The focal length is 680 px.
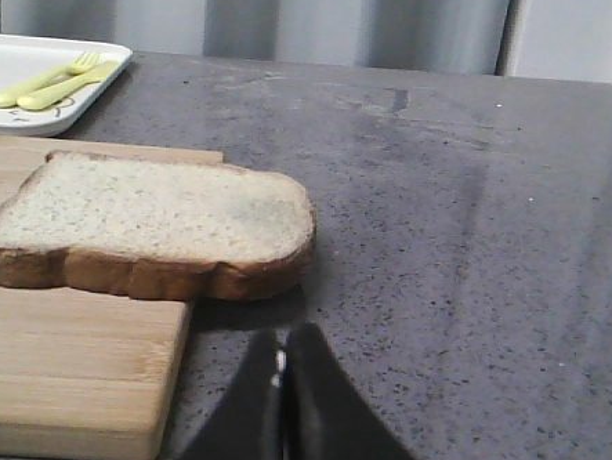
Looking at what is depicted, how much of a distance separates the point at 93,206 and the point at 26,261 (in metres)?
0.05

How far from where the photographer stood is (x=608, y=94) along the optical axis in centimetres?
70.6

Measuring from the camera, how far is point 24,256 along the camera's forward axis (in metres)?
0.26

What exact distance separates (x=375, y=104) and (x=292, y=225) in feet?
1.10

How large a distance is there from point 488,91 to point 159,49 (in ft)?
1.20

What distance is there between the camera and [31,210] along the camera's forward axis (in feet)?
0.94

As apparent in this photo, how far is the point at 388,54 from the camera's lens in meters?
0.76

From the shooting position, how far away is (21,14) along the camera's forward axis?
2.338 ft

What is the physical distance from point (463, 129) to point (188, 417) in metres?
0.40

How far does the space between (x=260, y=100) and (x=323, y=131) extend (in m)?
0.09

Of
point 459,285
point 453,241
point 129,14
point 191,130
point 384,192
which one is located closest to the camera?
point 459,285

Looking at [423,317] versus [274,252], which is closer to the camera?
[274,252]

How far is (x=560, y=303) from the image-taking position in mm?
325

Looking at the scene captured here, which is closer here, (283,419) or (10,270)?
(283,419)

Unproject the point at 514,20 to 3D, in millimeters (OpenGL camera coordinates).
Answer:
(222, 224, -728)

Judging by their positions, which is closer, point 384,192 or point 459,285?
point 459,285

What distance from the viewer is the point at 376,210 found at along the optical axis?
1.311 feet

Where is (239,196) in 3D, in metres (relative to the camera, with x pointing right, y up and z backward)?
(-0.031, 0.016, -0.321)

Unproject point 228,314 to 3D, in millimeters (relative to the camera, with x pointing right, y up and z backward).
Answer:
(-33, -36, -291)

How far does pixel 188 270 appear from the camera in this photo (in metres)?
0.26

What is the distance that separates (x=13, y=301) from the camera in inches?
10.09

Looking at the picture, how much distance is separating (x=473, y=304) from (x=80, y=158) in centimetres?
20.6

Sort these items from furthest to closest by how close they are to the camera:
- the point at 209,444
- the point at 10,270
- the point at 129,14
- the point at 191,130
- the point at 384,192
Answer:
the point at 129,14, the point at 191,130, the point at 384,192, the point at 10,270, the point at 209,444
